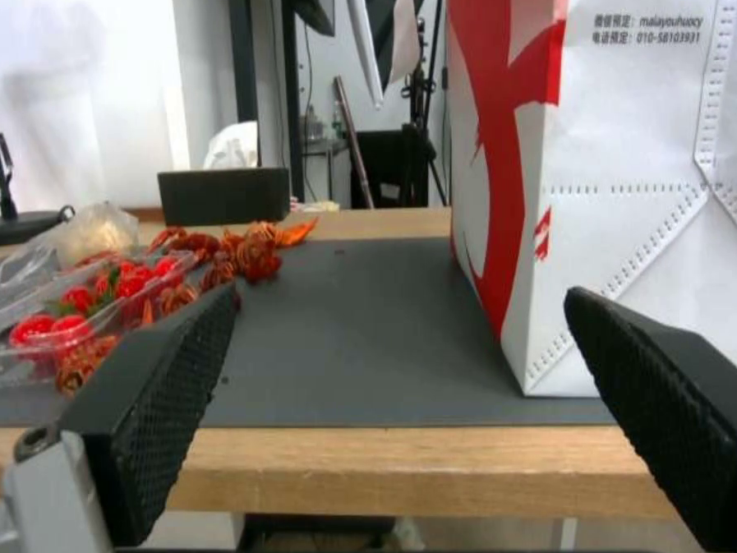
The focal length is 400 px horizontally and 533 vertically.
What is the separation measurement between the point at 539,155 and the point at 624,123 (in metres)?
0.046

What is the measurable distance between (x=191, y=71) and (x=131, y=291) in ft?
2.161

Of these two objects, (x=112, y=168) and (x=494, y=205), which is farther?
(x=112, y=168)

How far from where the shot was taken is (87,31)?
0.821 m

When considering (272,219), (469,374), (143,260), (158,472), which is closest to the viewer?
(158,472)

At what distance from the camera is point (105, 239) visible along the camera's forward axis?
0.507 meters

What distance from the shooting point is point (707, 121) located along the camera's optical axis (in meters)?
0.216

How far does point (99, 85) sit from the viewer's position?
0.837m

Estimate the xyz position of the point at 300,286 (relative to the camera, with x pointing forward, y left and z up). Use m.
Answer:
(0.443, 0.076, -0.009)

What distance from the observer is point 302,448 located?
0.711 feet

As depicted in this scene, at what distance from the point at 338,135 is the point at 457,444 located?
92.18 inches

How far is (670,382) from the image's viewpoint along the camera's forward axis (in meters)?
0.081

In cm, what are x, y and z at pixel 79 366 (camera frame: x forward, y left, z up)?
(24.4, 18.0, -4.2)

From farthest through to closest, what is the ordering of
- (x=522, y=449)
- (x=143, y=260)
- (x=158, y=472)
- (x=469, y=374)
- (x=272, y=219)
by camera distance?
(x=272, y=219) → (x=143, y=260) → (x=469, y=374) → (x=522, y=449) → (x=158, y=472)

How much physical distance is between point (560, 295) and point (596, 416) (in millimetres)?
58

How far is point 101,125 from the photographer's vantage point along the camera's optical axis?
83.2 centimetres

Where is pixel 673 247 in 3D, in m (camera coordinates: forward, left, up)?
(0.229, -0.176, 0.012)

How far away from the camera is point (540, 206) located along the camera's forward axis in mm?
221

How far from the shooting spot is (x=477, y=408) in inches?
9.52

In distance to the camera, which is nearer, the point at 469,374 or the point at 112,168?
the point at 469,374

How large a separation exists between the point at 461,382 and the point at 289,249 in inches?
14.58

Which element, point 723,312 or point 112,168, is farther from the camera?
point 112,168

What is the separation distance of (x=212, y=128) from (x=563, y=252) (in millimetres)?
942
